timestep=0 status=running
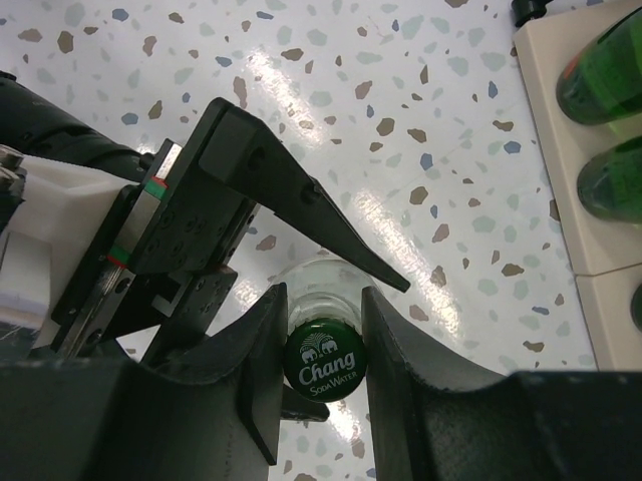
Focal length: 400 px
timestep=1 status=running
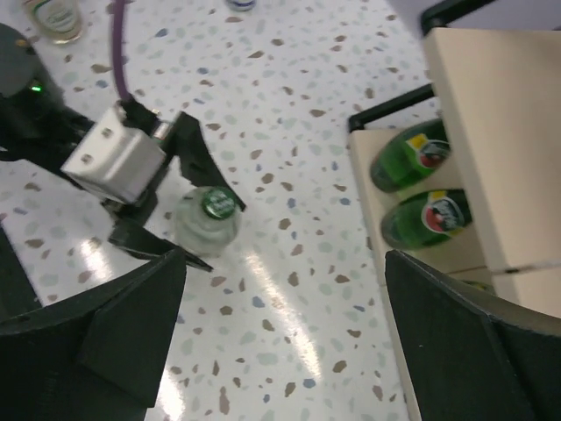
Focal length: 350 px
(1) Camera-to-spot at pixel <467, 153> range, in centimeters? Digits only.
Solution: 29.8
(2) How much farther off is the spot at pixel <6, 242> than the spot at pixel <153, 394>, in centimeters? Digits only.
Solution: 30.0
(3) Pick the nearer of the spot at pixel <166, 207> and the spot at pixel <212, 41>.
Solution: spot at pixel <166, 207>
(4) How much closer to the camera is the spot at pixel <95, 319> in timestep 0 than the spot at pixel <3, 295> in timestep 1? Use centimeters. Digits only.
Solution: 26.8
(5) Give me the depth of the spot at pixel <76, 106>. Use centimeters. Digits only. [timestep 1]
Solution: 47.5
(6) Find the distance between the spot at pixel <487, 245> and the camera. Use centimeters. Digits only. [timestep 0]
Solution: 36.6
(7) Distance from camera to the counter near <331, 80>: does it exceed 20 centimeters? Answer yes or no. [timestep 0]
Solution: Yes.
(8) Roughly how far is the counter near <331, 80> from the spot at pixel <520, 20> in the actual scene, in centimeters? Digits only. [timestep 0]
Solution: 17.9
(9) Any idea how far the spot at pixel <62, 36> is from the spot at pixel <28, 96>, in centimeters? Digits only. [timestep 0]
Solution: 27.1
